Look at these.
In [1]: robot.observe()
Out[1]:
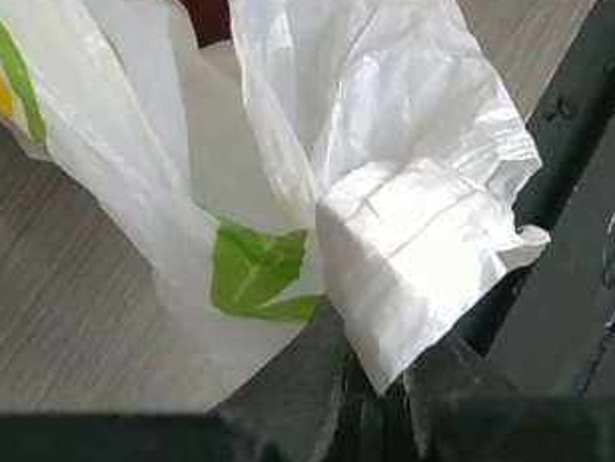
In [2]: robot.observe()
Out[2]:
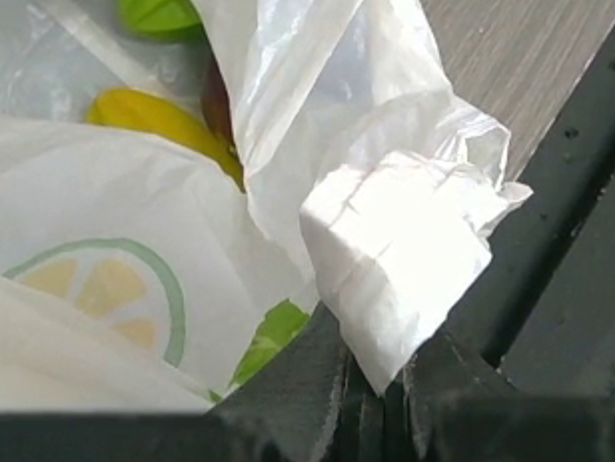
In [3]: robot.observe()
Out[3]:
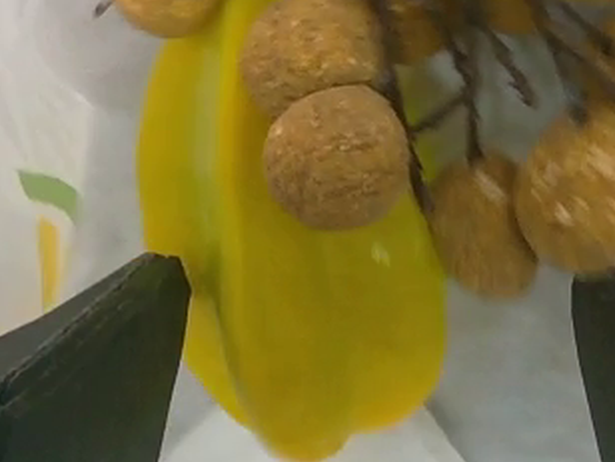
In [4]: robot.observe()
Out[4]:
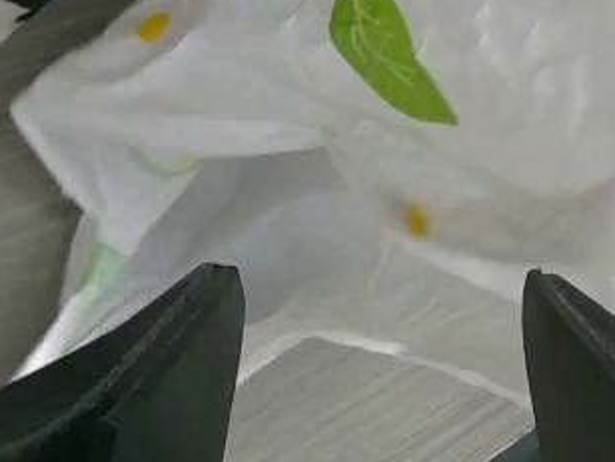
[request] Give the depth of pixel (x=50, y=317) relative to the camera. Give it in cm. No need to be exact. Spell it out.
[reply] Thirty-seven centimetres
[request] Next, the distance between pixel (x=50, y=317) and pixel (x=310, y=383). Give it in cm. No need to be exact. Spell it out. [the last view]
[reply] Fourteen centimetres
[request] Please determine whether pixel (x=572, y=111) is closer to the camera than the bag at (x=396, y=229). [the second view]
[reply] No
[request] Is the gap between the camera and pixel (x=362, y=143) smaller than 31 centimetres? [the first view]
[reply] Yes
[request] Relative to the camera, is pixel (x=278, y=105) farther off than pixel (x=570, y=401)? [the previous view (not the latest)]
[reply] No
